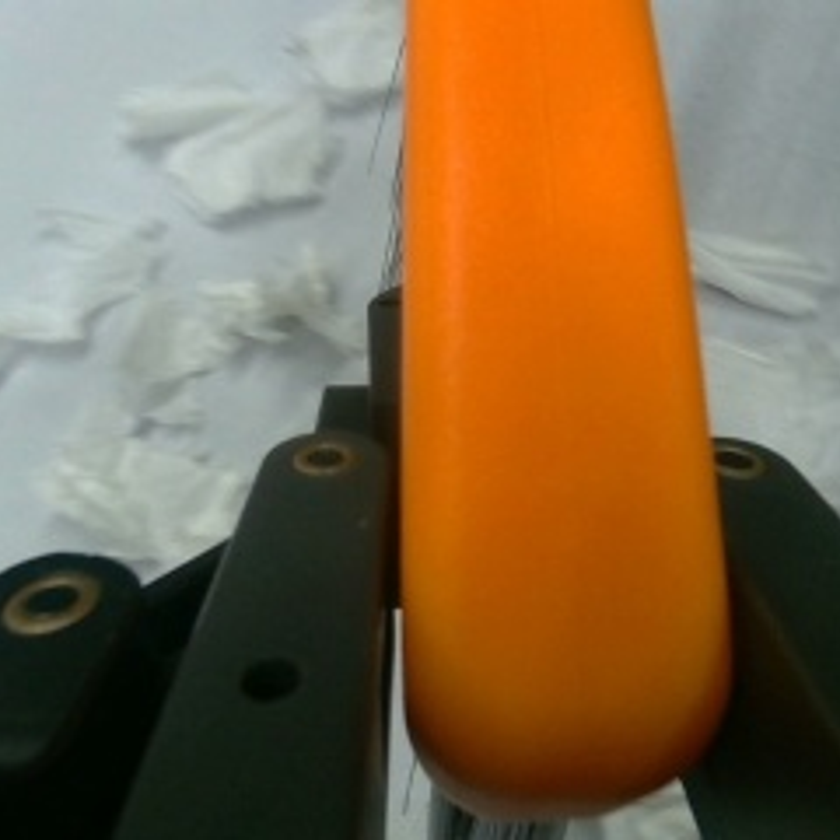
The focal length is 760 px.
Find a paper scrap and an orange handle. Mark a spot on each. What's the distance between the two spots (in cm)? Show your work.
Paper scrap: at (348, 43), depth ≈ 25.8 cm
Orange handle: at (565, 600), depth ≈ 6.7 cm
Gap in the image plane ≈ 15.0 cm
Depth gap = 25.8 − 6.7 = 19.1 cm
Straight-line distance = √(gap in the image plane² + depth gap²) = √(15.0² + 19.1²) = 24.3 cm
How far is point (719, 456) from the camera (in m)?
0.09
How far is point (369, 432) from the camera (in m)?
0.09
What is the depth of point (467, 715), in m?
0.07
